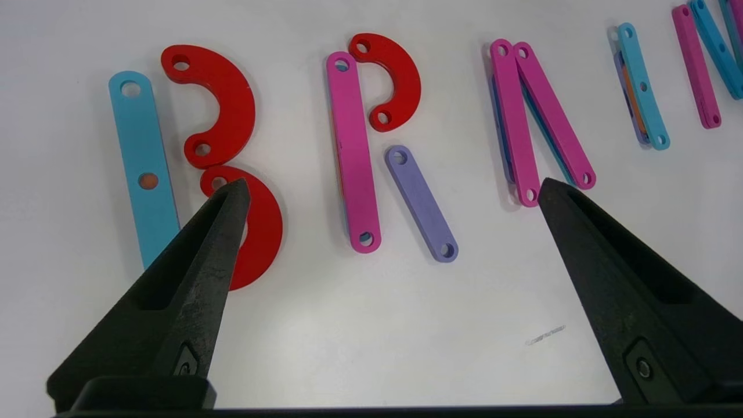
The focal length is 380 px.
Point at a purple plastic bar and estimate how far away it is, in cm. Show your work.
Location: (346, 105)
Endpoints: (337, 154), (368, 150)
Size in pixels = √((368 - 337)² + (154 - 150)²) = 31 px
True size ≈ 2.0 cm
Distance = focal length × true size / size in pixels = 380 × 2.0 / 31 = 24.5 cm
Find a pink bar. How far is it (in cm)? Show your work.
Location: (514, 122)
Endpoints: (498, 39), (530, 206)
Size in pixels = √((530 - 498)² + (206 - 39)²) = 170 px
True size ≈ 13.0 cm
Distance = focal length × true size / size in pixels = 380 × 13.0 / 170 = 29.1 cm
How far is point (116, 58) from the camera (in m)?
0.21
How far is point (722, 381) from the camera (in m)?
0.06
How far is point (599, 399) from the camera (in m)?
0.29
